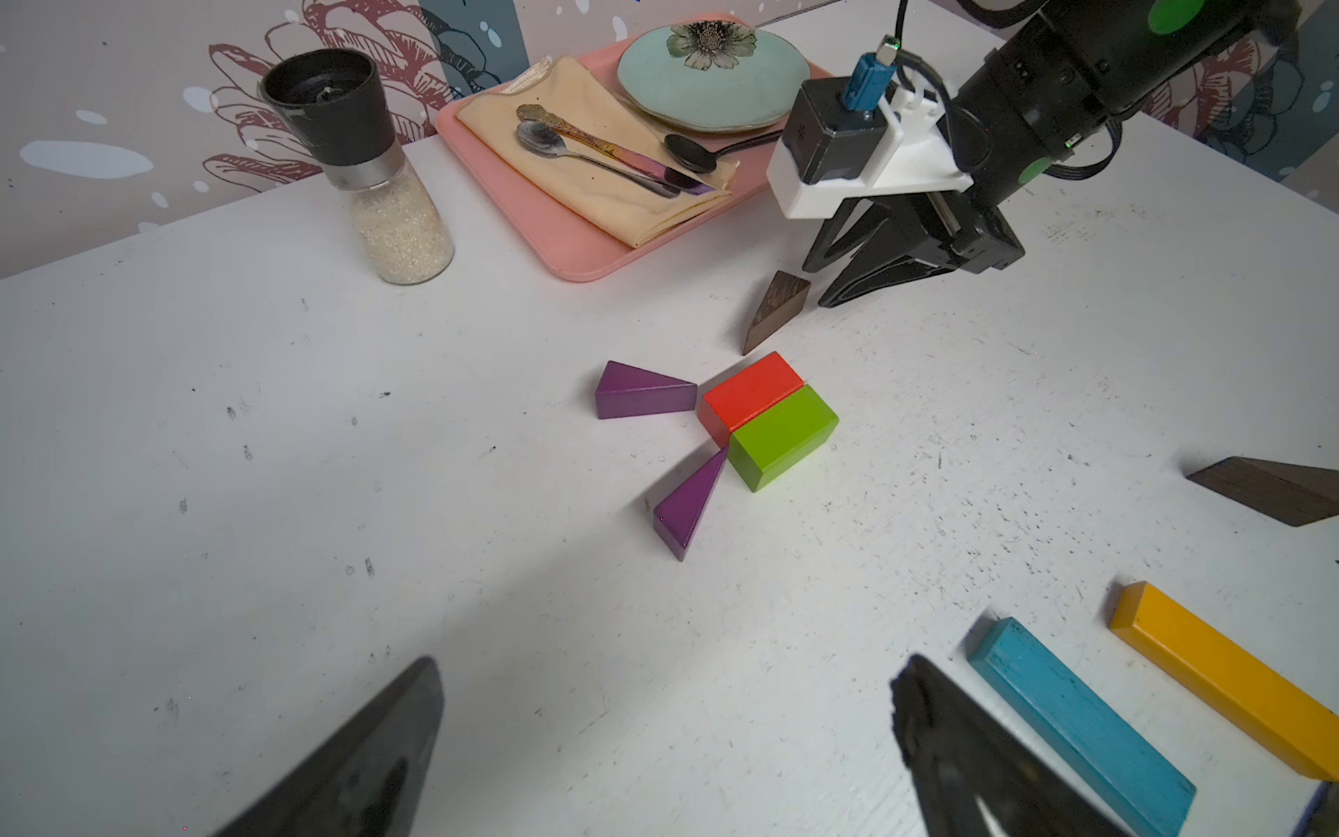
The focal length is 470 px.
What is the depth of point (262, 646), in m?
0.243
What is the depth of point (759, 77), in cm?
50.0
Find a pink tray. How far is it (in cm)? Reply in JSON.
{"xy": [579, 251], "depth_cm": 38.2}
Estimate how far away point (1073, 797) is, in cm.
6.1
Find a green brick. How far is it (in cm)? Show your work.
Location: (797, 425)
Endpoints: (736, 468), (826, 404)
Span in pixels = √((826 - 736)² + (468 - 404)²) = 110 px
True span ≈ 6.6 cm
Depth = focal length × true span / span in pixels = 470 × 6.6 / 110 = 28.2 cm
